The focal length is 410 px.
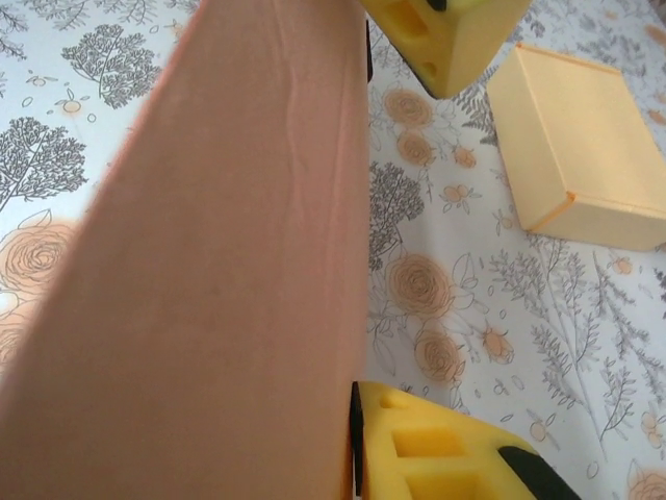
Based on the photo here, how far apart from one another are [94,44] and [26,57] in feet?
0.129

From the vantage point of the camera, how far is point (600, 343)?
9.90 inches

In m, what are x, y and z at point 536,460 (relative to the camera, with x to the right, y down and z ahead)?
(0.030, 0.031, 0.059)

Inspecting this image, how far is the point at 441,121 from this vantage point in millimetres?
312

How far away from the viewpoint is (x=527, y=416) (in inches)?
8.52

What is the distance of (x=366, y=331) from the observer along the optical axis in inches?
8.46

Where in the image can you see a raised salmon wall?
(229, 271)

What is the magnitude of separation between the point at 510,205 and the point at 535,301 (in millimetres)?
72

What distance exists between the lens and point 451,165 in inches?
11.50

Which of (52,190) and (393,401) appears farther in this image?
(52,190)

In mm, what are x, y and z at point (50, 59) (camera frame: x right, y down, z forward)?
(-176, -117, 248)

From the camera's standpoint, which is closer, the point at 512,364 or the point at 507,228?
the point at 512,364

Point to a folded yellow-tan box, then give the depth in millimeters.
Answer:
[583, 146], 271 millimeters

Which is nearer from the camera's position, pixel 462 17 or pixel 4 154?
pixel 462 17

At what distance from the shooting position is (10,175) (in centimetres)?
20.7

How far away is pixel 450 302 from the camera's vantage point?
238 millimetres

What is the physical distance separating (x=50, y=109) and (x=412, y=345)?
0.245 metres

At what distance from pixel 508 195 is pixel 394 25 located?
233mm

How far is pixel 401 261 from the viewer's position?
242mm
